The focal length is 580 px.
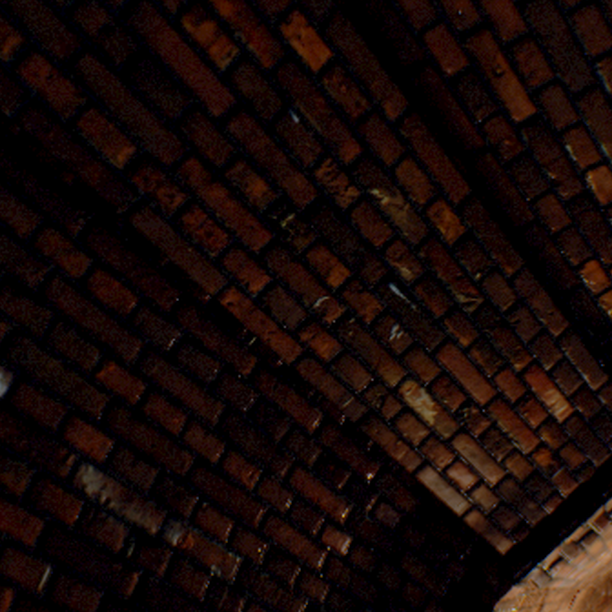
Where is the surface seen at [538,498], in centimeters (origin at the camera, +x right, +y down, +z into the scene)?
(96, 79, 247)

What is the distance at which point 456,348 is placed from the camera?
2047mm

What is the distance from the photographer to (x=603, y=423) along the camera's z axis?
2.42 metres

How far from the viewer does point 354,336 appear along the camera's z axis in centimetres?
191

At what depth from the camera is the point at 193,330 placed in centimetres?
182

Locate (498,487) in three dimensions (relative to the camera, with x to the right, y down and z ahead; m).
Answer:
(0.76, 0.71, 2.38)

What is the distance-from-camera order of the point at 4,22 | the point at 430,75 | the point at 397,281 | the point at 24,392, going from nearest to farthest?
the point at 4,22 → the point at 24,392 → the point at 430,75 → the point at 397,281

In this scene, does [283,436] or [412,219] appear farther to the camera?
[283,436]

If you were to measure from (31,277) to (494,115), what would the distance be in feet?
4.79

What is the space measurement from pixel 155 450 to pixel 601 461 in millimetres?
1842

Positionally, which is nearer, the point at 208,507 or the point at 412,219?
the point at 412,219

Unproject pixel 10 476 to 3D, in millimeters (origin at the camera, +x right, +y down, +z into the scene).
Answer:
(-808, 459, 1612)

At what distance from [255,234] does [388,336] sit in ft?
1.92

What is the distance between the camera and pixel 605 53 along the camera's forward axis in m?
1.72

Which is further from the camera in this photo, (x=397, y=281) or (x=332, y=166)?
(x=397, y=281)

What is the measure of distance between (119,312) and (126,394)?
0.83ft

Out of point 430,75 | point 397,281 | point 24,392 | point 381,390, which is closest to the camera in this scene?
point 24,392

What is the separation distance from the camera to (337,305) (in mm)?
1845

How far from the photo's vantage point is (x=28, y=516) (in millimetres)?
1643

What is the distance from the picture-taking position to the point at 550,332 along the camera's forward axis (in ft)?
7.04

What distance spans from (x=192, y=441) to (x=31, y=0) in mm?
1312

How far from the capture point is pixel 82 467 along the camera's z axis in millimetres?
1723

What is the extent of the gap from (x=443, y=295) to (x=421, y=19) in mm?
860
